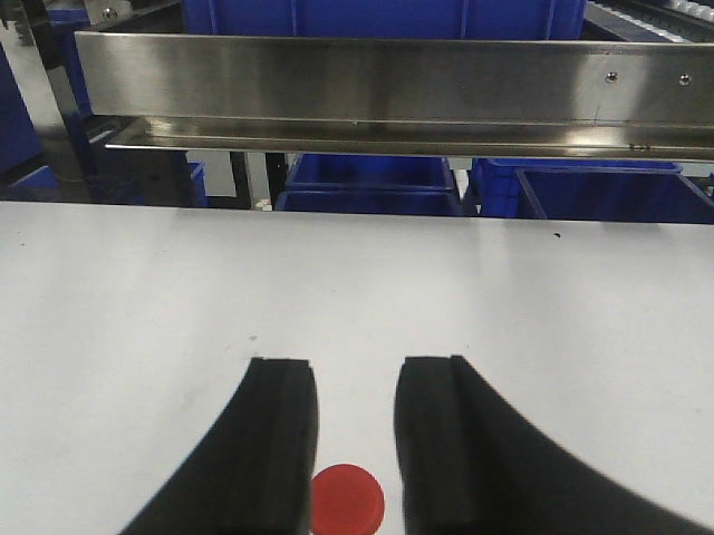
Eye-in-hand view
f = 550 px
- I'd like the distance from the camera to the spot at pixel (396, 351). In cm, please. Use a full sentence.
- The scene depth at the spot at pixel (396, 351) is 41.3 cm.
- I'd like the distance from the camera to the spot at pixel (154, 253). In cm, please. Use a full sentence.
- The scene depth at the spot at pixel (154, 253) is 50.8 cm.
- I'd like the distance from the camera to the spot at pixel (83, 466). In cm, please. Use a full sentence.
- The scene depth at the spot at pixel (83, 466) is 34.5 cm.
